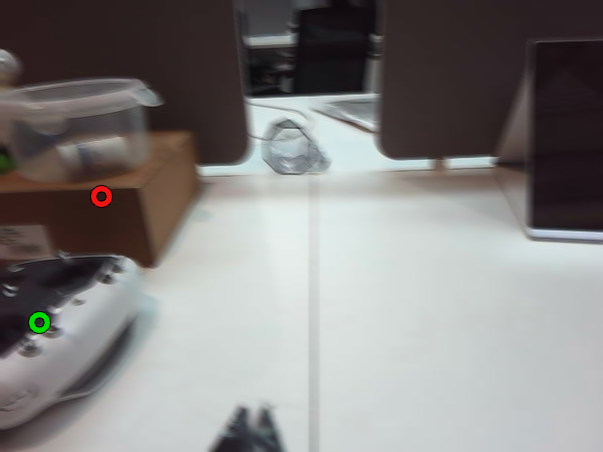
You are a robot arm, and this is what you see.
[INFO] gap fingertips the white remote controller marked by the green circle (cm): 27
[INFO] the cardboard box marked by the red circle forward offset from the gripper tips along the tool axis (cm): 35
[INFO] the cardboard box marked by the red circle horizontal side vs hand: left
